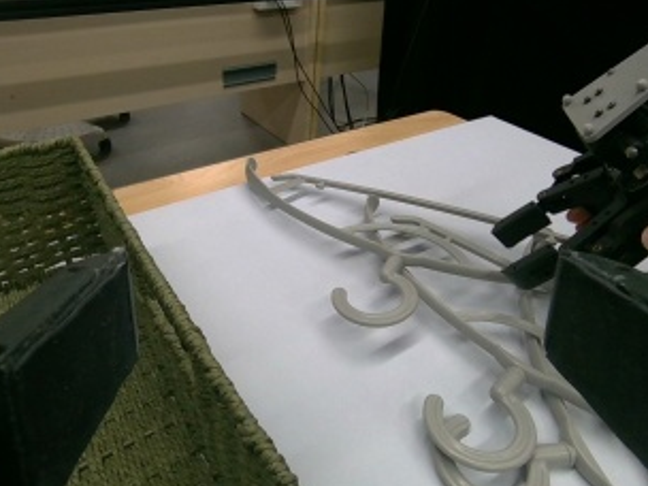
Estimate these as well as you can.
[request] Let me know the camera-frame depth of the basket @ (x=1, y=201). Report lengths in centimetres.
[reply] The basket @ (x=1, y=201) sits about 32.2 cm away.
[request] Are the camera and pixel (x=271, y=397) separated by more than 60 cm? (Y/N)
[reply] N
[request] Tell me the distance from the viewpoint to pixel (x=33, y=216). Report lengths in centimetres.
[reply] 34.0 cm.
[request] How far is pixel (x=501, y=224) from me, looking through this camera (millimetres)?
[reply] I'd estimate 380 mm.
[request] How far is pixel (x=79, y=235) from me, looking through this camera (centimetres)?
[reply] It's 36.8 cm away.
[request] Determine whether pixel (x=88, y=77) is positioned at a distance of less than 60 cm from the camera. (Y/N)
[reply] N
